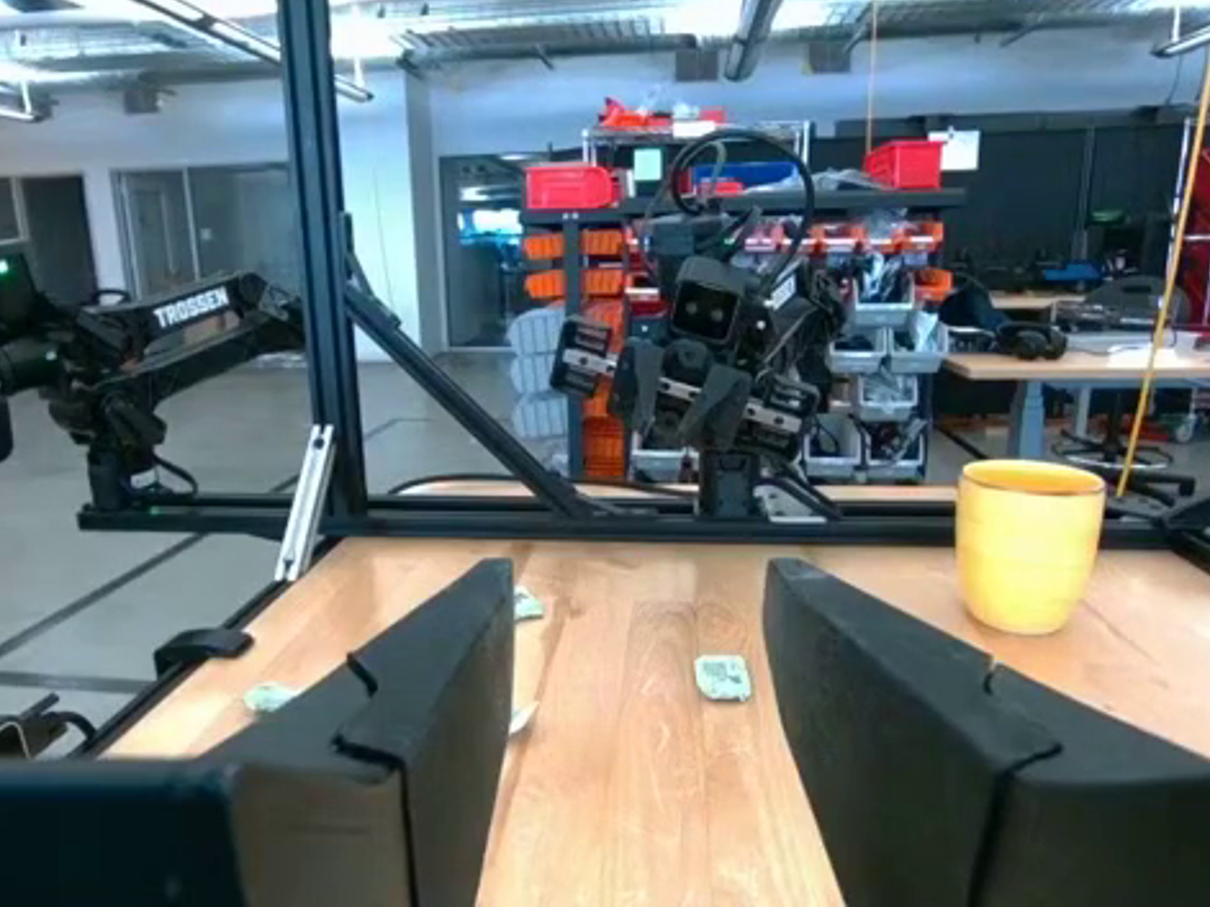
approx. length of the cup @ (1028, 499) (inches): 4.7
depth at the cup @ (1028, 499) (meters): 0.523
